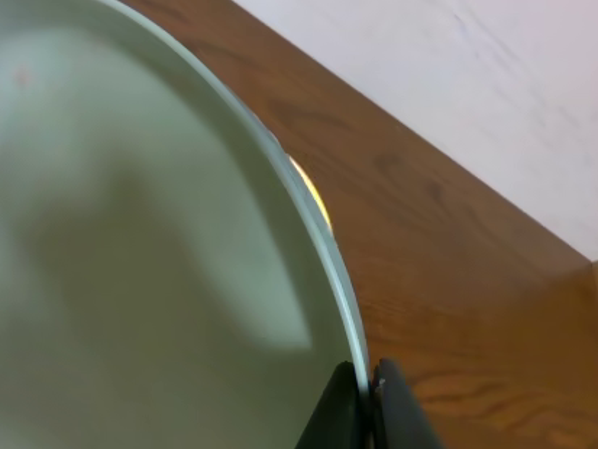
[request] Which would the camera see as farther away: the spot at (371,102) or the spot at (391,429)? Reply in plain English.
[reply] The spot at (371,102), by depth.
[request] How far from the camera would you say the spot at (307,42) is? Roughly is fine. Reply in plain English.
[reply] Approximately 52 centimetres.
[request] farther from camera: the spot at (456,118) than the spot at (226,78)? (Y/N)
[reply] Y
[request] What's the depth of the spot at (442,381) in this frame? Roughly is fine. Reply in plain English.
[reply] 46 centimetres, roughly.
